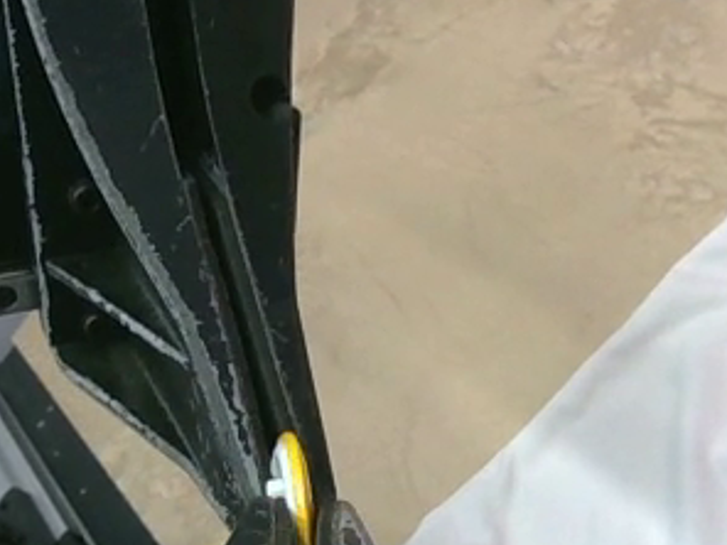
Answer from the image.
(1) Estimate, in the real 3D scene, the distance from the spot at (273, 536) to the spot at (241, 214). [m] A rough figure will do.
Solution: 0.07
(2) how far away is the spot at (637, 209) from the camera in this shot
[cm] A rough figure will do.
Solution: 45
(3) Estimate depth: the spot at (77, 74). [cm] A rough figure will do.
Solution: 17
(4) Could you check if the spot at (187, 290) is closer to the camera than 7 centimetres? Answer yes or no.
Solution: no
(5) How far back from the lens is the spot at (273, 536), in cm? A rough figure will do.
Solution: 12
